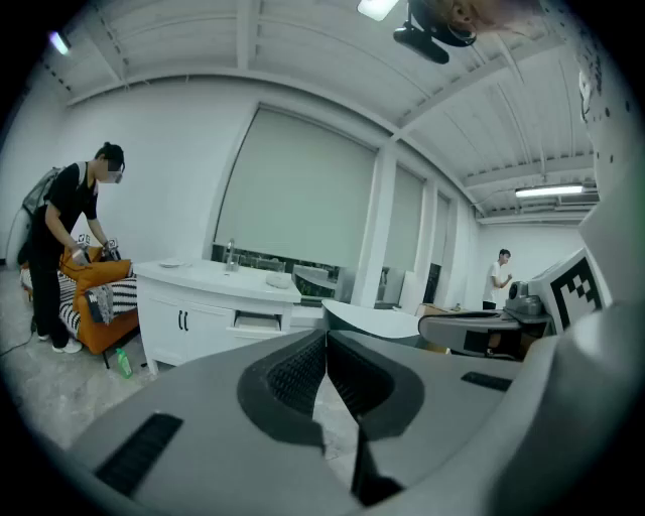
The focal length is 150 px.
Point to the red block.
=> I can't tell, because I don't see any red block.
